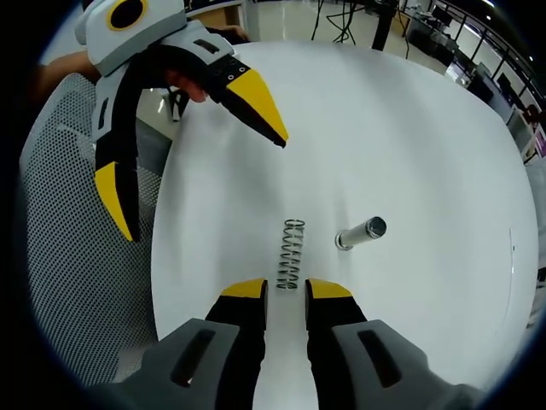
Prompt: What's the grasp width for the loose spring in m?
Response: about 0.016 m

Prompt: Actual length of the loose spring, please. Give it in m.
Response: about 0.056 m

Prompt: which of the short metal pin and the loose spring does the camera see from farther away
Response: the loose spring

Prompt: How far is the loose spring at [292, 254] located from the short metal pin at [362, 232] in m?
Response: about 0.062 m

